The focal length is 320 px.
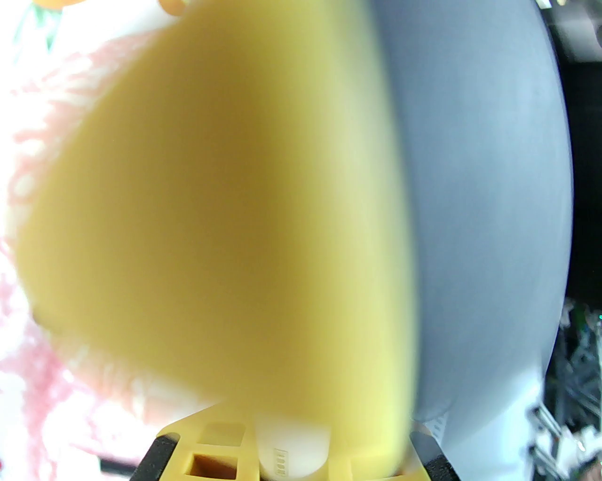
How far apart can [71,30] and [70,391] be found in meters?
0.539

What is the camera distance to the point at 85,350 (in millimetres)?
209

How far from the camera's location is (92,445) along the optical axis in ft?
0.557

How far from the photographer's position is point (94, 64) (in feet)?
1.181

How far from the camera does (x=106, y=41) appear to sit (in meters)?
0.397

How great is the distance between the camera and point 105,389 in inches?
7.99

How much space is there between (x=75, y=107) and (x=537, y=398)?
3.628ft

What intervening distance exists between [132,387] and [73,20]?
55.3 cm

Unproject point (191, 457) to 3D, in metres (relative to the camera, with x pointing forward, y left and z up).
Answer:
(0.055, 0.023, -0.048)

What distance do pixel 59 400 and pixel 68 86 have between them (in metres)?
0.400

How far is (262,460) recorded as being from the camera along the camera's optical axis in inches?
2.27

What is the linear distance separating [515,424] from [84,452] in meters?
0.732

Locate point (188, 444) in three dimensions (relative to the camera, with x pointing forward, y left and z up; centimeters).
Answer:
(6.0, 2.4, -4.8)

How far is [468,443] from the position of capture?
359mm

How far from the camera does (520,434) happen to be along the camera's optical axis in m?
0.442

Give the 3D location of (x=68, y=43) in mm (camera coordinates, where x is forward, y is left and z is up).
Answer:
(345, 387, 343)

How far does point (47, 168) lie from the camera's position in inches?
10.17
